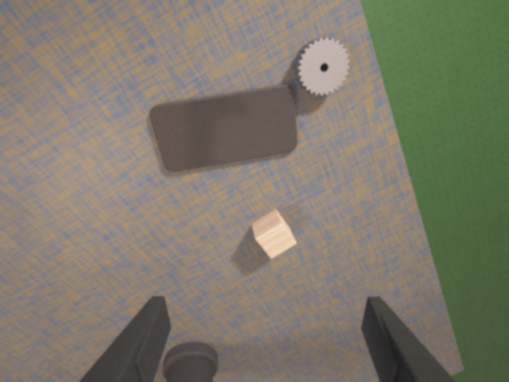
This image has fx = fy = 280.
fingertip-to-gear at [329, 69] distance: 26 centimeters
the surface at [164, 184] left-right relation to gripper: left
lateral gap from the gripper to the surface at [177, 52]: left 9 centimeters
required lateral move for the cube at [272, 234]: right
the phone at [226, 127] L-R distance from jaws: left 4 centimeters
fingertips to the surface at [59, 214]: 33 centimeters
